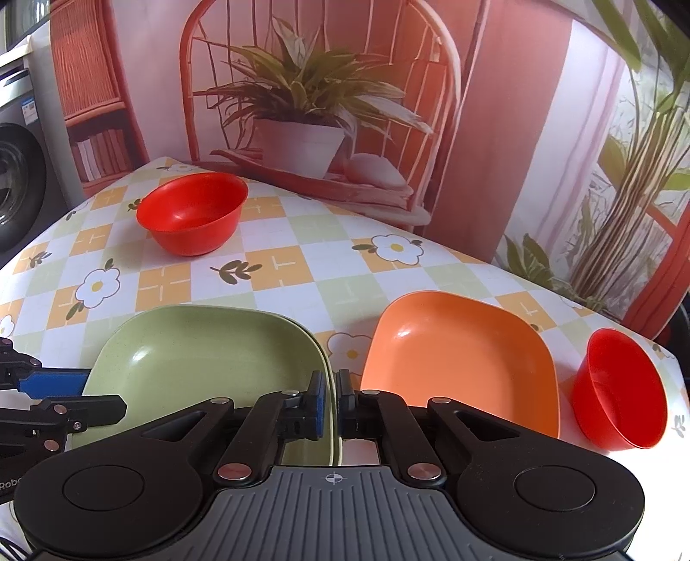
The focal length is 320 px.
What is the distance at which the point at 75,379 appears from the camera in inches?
5.71

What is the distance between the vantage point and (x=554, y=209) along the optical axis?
1.214 feet

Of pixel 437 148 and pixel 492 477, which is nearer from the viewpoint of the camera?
pixel 492 477

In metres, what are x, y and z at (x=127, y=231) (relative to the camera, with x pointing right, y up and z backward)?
(-0.254, 0.088, -0.335)

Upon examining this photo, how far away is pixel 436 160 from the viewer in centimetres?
40.4

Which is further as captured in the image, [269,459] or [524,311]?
[524,311]

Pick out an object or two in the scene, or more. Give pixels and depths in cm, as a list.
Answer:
- checked tablecloth (280, 268): 30.6 cm
- green plate (207, 350): 19.3 cm
- orange plate (456, 345): 24.9 cm

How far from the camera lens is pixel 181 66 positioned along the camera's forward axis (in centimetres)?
36.2

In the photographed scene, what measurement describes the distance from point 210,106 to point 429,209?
1.274ft

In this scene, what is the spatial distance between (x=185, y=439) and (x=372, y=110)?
434 millimetres

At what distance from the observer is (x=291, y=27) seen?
0.299m

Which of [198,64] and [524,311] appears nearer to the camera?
[524,311]

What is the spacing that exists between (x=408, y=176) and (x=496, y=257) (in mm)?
188

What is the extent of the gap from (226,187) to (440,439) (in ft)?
1.101

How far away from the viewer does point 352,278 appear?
305 millimetres

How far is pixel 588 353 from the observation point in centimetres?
19.0

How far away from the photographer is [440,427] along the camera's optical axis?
0.078 metres

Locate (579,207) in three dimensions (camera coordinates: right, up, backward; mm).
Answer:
(358, 136, -346)
